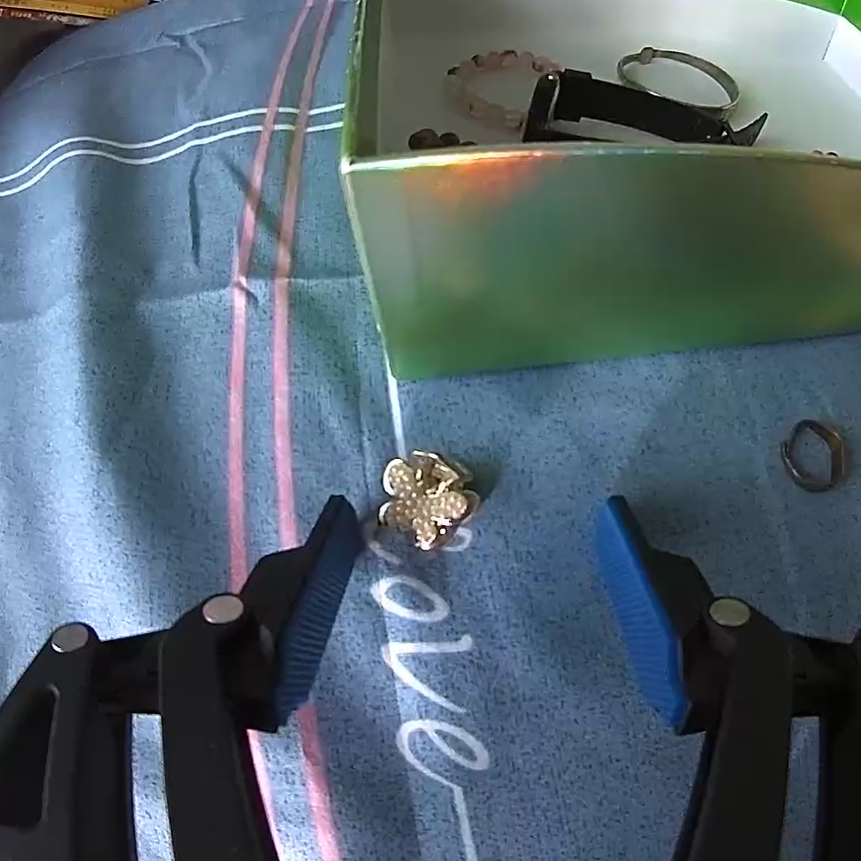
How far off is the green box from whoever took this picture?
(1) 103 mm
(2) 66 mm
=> 1
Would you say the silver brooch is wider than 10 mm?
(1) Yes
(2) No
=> 1
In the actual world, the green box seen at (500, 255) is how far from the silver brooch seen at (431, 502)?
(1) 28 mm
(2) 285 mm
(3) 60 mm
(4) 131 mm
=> 3
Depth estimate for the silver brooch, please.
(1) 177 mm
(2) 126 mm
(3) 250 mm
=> 2
